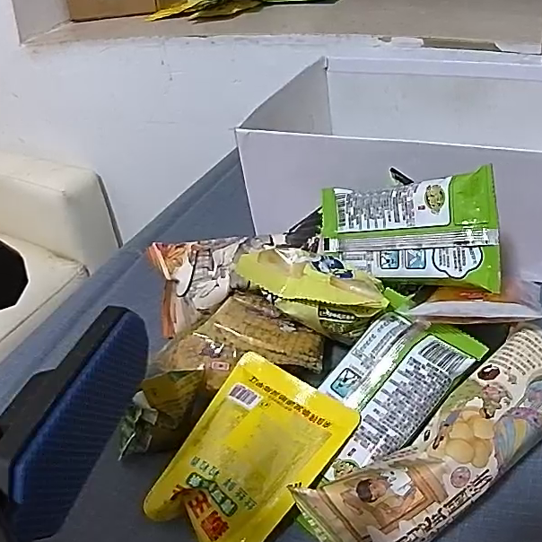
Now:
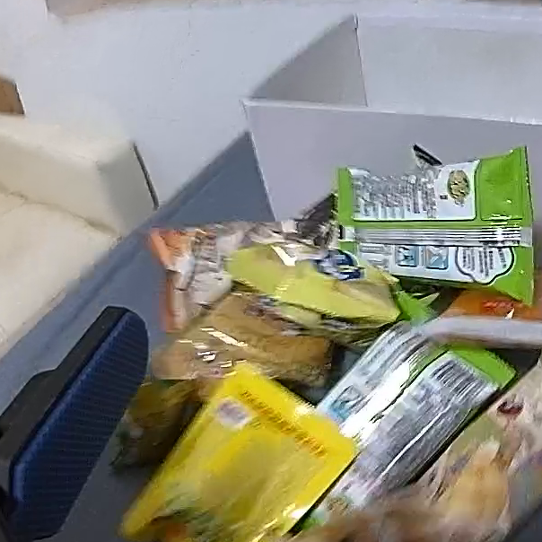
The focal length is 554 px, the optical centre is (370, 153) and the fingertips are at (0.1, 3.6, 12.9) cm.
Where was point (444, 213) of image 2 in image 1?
[422, 220]
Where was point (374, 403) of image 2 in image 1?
[370, 380]
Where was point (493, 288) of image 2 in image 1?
[466, 281]
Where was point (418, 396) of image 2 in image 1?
[408, 371]
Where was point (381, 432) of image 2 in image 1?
[379, 403]
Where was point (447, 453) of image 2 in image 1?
[438, 413]
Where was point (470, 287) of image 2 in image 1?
[445, 283]
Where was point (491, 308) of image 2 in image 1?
[465, 296]
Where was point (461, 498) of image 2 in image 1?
[455, 446]
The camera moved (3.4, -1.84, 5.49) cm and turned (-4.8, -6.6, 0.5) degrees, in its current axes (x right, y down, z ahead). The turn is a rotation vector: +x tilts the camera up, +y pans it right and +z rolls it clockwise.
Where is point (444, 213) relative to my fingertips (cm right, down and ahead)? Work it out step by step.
In image 1: (422, 220)
Lens distortion: small
With the camera's turn undone = (422, 220) rotated by (4.8, 6.6, -0.5) degrees = (487, 173)
Shift in x = 487 − 444 = 43 px
Pixels from centre = 487 − 370 = 117 px
Depth = (focal length × move right − pixels from centre × move ahead) ÷ shift = (554 × 3.4 − 117 × 5.49) ÷ 43 = (1883.6 − 642.33) ÷ 43 = 1241.27 ÷ 43 = 28.9 cm
Right of the camera = (x − centre x) × depth ÷ focal length = (444 − 370) × 28.9 ÷ 554 = 3.9 cm
Down from the camera = (y − centre y) × depth ÷ focal length = (213 − 153) × 28.9 ÷ 554 = 3.1 cm
Offset = (right, down, depth) − fingertips = (3.9, 3.1, 28.9) − (0.1, 3.6, 12.9) = (3.8, -0.5, 16.0) cm
Between the fingers? no
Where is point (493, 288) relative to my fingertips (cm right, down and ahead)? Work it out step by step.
In image 1: (466, 281)
Lens distortion: small
With the camera's turn undone = (466, 281) rotated by (4.8, 6.6, -0.5) degrees = (532, 235)
Shift in y = 235 − 288 = -53 px
Pixels from centre = 235 − 153 = 82 px
Depth = (focal length × move down − pixels from centre × move ahead) ÷ shift = (554 × (-1.84) − 82 × 5.49) ÷ (-53) = (-1019.36 − 450.18) ÷ (-53) = -1469.54 ÷ (-53) = 27.7 cm
Right of the camera ≈ 6.4 cm
Down from the camera ≈ 7.0 cm
Offset = (right, down, depth) − fingertips = (6.4, 7.0, 27.7) − (0.1, 3.6, 12.9) = (6.3, 3.4, 14.8) cm
Between the fingers? no
